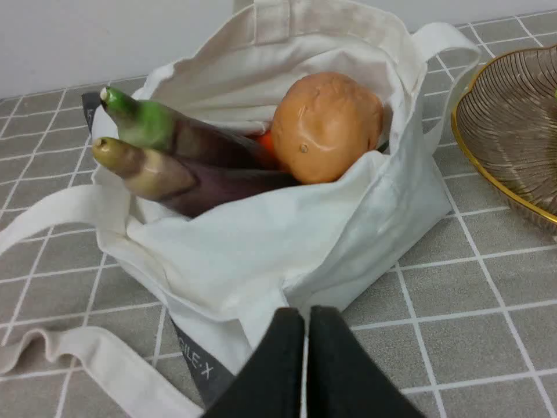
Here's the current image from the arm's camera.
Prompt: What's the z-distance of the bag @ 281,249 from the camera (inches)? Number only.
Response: 10.2

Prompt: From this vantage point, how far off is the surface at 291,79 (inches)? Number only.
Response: 14.7

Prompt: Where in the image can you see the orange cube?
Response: Can't see any orange cube.

